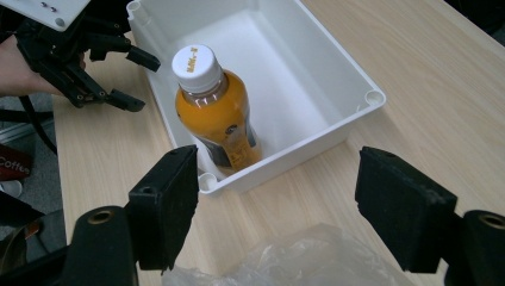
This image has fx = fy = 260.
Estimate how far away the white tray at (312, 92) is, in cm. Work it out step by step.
Physical size ≈ 21.8 cm
Edges: (161, 110), (324, 28)
Apparent size = sqrt((324 - 161)^2 + (110 - 28)^2) = 182 px
Distance = focal length * physical size / apparent size = 260 * 21.8 / 182 = 31.1 cm
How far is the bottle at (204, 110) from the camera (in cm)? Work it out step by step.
Physical size ≈ 5.3 cm
Edges: (180, 117), (247, 100)
Apparent size = sqrt((247 - 180)^2 + (117 - 100)^2) = 69 px
Distance = focal length * physical size / apparent size = 260 * 5.3 / 69 = 20.0 cm
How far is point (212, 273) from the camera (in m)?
0.27
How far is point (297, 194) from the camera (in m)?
0.29
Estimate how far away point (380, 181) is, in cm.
8.5
